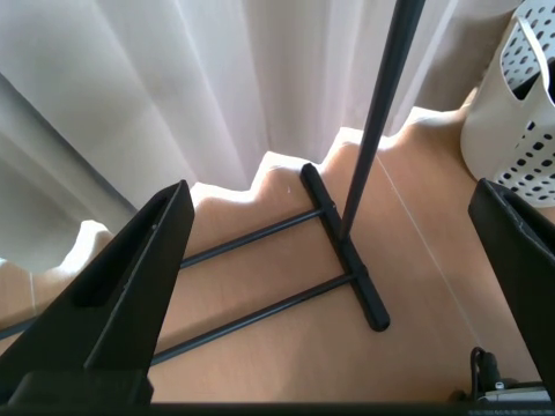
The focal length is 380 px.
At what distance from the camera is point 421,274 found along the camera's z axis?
807 mm

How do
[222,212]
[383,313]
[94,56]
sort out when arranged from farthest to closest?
[222,212], [383,313], [94,56]

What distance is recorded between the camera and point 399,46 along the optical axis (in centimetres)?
32.8

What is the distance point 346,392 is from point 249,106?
0.570 m

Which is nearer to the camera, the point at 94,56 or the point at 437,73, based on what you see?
the point at 94,56

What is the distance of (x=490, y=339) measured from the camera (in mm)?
742

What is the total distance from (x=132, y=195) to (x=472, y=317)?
0.713 meters

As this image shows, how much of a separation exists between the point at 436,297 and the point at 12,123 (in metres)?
0.779

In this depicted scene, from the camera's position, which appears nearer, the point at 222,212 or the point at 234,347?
the point at 234,347

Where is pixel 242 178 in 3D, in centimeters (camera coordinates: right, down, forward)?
(-7.4, -6.4, 82.1)

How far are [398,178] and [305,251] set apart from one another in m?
0.294

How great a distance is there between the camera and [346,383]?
0.728 metres

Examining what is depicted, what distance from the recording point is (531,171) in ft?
2.332

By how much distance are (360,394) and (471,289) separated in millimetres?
324

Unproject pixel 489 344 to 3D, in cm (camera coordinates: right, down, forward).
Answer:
(43.1, 27.9, 73.7)

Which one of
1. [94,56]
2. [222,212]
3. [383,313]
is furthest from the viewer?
[222,212]

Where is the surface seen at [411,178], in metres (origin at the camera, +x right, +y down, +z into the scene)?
(0.327, -0.073, 0.908)

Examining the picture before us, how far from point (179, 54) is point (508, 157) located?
642mm

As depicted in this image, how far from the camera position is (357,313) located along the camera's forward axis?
77.9 cm

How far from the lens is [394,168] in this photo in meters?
0.922

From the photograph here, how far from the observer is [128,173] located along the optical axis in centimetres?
65.9

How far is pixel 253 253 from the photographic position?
0.848 metres

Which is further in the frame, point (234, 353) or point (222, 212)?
point (222, 212)
